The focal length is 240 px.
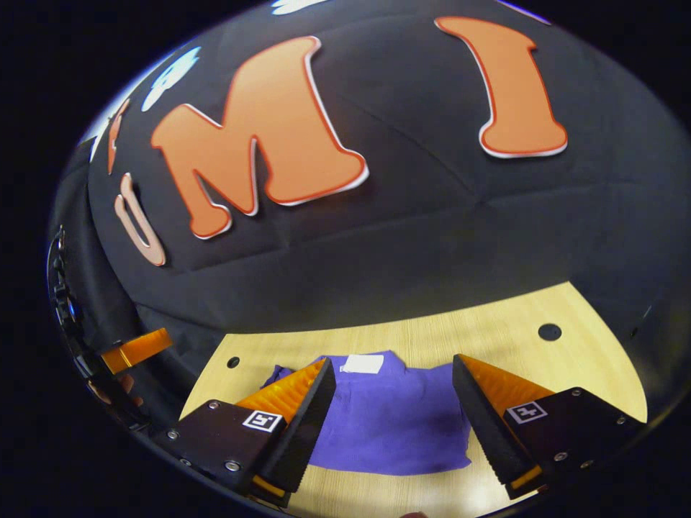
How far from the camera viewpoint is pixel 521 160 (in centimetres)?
23.3

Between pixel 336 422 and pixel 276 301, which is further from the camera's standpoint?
pixel 276 301

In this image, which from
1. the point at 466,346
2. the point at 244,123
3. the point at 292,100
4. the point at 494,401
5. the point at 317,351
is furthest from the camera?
the point at 317,351

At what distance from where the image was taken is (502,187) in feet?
0.894

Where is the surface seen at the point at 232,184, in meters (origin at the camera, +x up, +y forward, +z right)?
(0.134, 0.324, -0.186)

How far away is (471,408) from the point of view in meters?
0.080

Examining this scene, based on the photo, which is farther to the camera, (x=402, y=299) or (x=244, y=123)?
(x=402, y=299)

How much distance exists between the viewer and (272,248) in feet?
1.352

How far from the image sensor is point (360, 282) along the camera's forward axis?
0.450m

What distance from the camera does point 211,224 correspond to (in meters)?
0.386

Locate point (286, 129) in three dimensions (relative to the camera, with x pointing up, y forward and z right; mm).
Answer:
(195, 259, -88)

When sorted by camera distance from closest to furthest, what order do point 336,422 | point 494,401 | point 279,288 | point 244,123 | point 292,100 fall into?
point 494,401 < point 292,100 < point 244,123 < point 336,422 < point 279,288

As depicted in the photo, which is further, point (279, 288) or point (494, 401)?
point (279, 288)

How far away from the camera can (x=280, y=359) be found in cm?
55.1

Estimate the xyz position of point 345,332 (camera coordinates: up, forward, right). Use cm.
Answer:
(-21.6, 57.1, -0.5)

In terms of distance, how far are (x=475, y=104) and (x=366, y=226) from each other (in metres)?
0.265

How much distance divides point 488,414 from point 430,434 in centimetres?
30.5

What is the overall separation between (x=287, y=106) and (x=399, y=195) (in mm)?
218

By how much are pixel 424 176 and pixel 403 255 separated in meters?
0.162

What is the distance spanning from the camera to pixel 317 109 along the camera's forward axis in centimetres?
23.6

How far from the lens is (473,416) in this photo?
76 millimetres

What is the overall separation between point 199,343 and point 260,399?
90.4 cm

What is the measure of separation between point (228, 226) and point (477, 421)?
450 millimetres
